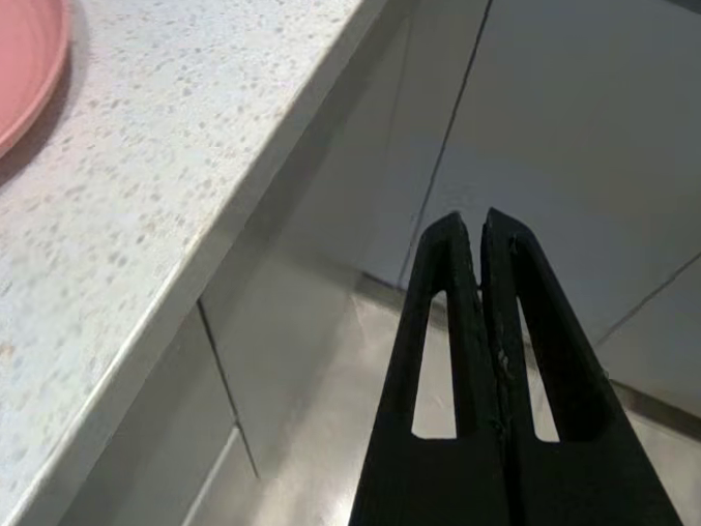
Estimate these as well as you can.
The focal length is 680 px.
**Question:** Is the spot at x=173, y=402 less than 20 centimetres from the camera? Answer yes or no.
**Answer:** no

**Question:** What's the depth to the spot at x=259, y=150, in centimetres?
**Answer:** 33.4 centimetres

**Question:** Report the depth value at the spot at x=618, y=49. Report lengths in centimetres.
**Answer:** 55.2 centimetres

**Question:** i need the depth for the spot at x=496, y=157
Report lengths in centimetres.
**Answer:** 72.4 centimetres

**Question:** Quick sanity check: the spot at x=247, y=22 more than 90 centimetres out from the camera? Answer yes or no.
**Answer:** no

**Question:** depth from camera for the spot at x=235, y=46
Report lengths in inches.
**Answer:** 14.4 inches

